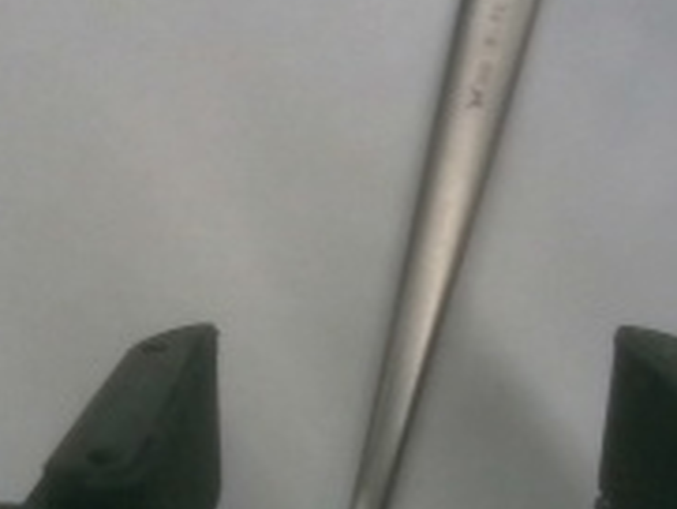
<question>What's the depth to the fork at column 409, row 372? In m, please.</question>
<answer>around 0.135 m</answer>
<question>If I drew a straight line from point column 551, row 222 to the fork at column 409, row 372, how long would it be? In m, please.</question>
<answer>around 0.035 m</answer>
<question>Measure the straight-line distance from point column 173, row 84 to point column 117, row 406. In m, please.</question>
<answer>around 0.082 m</answer>
<question>In terms of depth, which comes first from the camera: point column 117, row 406 or point column 596, row 129?</question>
<answer>point column 117, row 406</answer>
<question>Estimate depth: point column 293, row 35. In m, please.</question>
<answer>around 0.148 m</answer>
